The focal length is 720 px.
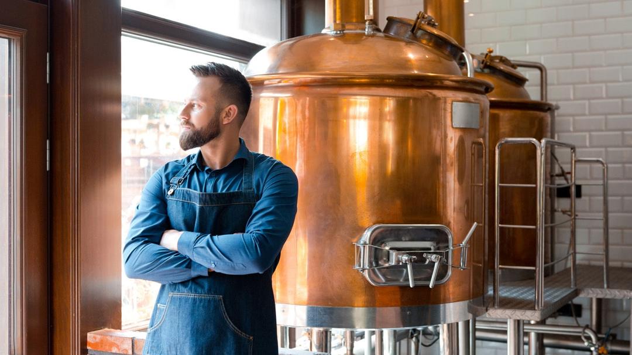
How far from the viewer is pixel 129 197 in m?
3.41

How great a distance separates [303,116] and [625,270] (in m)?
2.76

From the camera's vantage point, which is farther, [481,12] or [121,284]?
[481,12]

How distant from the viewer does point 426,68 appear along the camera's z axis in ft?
9.94

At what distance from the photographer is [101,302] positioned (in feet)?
9.66

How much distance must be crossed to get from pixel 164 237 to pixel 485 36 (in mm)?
3816

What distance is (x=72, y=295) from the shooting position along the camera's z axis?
2842mm

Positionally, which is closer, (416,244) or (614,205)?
(416,244)

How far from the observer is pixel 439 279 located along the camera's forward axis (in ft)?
9.66

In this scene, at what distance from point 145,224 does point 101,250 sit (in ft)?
3.67

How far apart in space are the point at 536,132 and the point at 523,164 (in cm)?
22

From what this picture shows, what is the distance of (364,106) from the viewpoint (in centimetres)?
286

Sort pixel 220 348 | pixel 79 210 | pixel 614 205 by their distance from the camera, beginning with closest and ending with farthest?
1. pixel 220 348
2. pixel 79 210
3. pixel 614 205

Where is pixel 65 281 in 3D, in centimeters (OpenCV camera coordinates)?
(-99, 41, 285)

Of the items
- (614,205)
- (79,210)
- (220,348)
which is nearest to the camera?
(220,348)

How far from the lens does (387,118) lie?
2.87 m

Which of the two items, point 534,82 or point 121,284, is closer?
point 121,284

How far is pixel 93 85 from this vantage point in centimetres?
291

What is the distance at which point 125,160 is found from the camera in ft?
11.1

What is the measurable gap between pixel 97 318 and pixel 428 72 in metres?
1.69

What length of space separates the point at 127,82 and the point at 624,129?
3.19 m

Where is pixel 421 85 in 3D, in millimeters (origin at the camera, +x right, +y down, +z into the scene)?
(426, -370, 2908)

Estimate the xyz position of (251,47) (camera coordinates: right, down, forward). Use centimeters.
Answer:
(-39, -79, 439)
